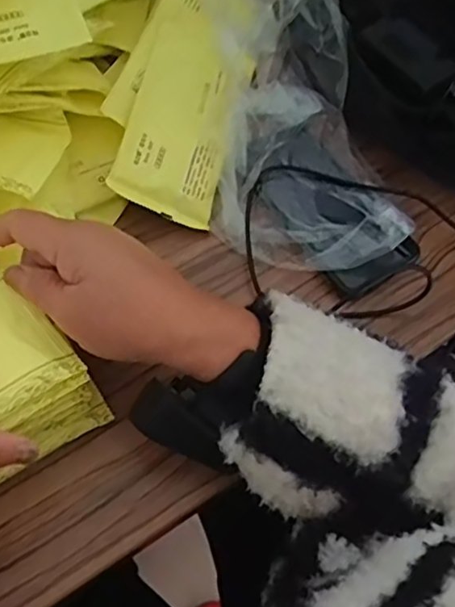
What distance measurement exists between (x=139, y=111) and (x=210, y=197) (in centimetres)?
8.3

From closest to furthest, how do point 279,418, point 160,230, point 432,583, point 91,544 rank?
1. point 432,583
2. point 279,418
3. point 91,544
4. point 160,230

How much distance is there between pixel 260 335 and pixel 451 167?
0.276 meters

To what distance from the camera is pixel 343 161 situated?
502 mm

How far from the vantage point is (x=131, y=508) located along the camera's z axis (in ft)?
1.212

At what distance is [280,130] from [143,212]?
13.9 centimetres

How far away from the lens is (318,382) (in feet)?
1.050

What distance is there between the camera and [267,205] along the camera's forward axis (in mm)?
471

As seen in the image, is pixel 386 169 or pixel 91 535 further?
pixel 386 169

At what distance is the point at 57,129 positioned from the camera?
0.424 metres

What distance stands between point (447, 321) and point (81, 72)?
0.339 meters

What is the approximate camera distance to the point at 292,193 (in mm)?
477

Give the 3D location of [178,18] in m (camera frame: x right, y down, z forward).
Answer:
(-0.039, -0.226, 0.477)

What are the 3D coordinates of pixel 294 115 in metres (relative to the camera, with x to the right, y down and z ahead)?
(0.054, -0.153, 0.491)

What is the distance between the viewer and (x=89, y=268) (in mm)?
316

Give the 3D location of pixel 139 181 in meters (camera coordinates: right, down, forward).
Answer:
(-0.064, -0.090, 0.444)

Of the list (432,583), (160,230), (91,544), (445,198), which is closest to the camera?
(432,583)

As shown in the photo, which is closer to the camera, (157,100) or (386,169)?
(157,100)

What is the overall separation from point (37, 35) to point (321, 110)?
0.726 feet

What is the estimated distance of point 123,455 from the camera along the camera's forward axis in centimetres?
38.1

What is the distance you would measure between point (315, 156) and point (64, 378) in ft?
0.923

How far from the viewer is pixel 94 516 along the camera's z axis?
36.7cm

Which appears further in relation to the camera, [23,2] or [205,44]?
[205,44]
